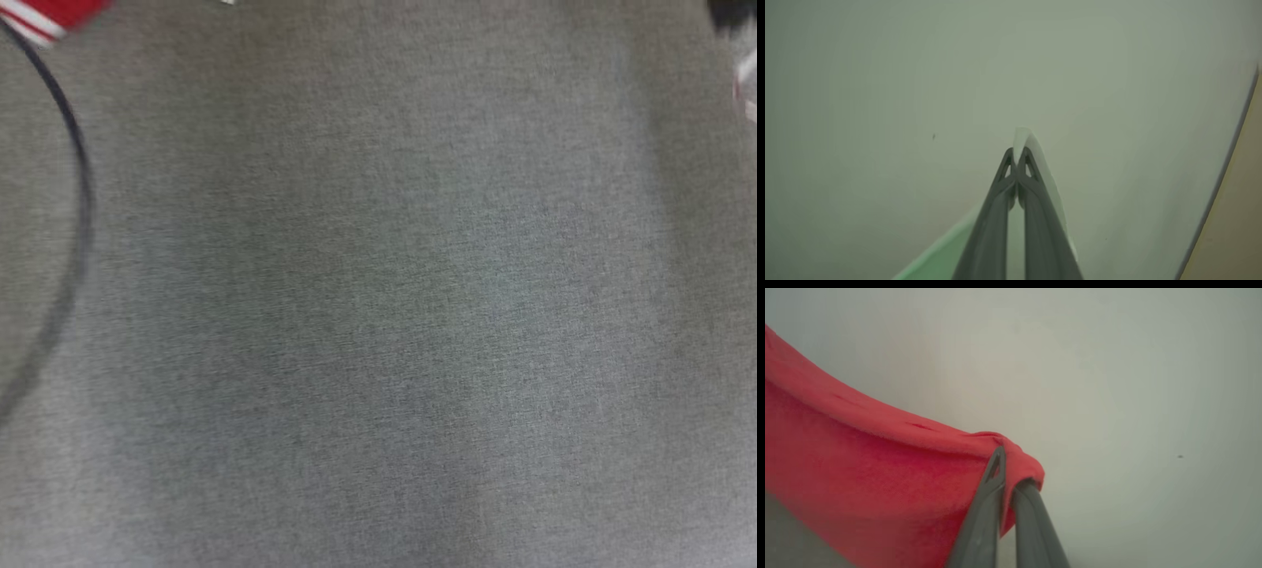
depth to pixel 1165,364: 12.7 inches
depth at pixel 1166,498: 14.6 inches
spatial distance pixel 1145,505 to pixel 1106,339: 12.7 inches
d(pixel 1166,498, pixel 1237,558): 6.7 inches
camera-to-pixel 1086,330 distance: 14.0 inches
